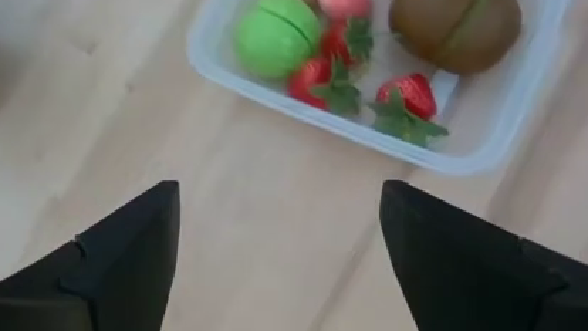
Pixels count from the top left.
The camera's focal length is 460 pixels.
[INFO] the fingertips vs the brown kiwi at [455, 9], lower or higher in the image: Lower.
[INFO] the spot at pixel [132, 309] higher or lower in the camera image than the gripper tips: Lower.
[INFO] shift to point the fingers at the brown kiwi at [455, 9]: 0.095m right; 0.032m up.
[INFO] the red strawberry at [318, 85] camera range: 0.255m.
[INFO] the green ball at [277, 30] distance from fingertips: 0.167m.
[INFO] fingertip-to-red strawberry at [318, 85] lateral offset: 0.032m right.
